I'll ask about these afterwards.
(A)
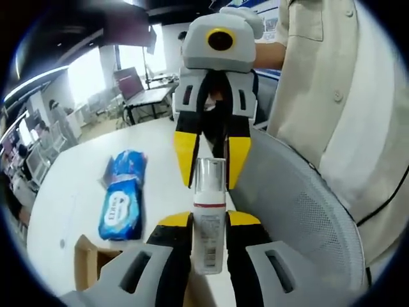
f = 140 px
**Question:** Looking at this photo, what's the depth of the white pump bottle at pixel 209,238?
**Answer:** ~9.5 centimetres

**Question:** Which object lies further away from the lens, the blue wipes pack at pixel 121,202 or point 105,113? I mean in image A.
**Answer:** Point 105,113

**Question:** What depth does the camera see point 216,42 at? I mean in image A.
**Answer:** ~9.3 centimetres

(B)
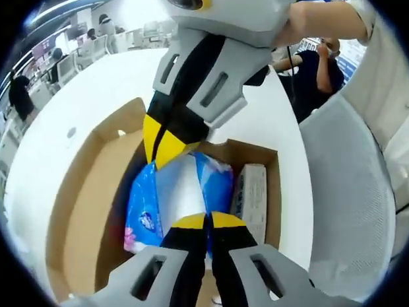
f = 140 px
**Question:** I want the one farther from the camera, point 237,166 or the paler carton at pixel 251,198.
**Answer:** Point 237,166

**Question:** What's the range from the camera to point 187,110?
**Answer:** ~9.7 centimetres

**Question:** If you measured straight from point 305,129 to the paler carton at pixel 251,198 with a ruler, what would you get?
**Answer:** ~29.6 centimetres

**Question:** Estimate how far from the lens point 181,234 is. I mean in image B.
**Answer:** ~7.3 centimetres

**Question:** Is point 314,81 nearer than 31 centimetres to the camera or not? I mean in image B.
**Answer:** No

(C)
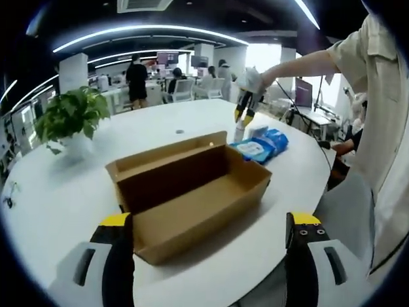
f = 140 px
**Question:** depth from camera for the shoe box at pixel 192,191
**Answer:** ~33.9 centimetres

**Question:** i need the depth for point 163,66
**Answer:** ~298.7 centimetres

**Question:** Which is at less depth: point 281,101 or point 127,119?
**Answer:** Point 127,119

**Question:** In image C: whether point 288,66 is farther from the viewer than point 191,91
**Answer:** No

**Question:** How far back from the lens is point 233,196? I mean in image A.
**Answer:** ~34.9 centimetres

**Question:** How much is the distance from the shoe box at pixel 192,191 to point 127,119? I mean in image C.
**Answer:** ~73.1 centimetres

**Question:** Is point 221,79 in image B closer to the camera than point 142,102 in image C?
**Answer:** Yes

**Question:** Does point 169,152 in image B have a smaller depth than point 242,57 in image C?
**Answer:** Yes

